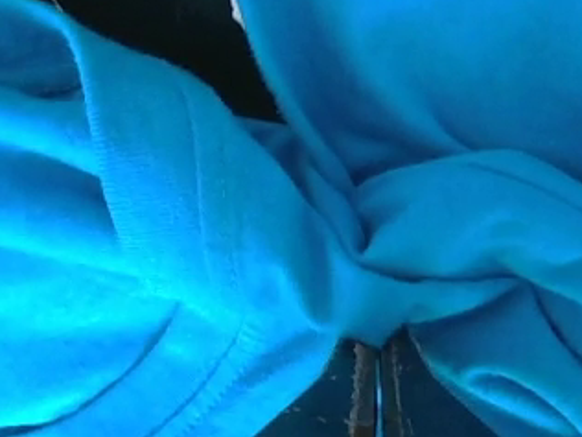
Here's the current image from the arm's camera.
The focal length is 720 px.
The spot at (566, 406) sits 132 millimeters from the camera.
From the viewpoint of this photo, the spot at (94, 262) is 142 millimeters away.
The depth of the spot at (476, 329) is 136 millimeters.
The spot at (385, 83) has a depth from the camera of 134 millimeters.
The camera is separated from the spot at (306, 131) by 138 millimeters.
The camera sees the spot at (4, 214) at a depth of 141 millimeters.
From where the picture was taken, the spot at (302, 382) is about 147 millimeters away.
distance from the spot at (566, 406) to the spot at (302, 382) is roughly 52 millimeters
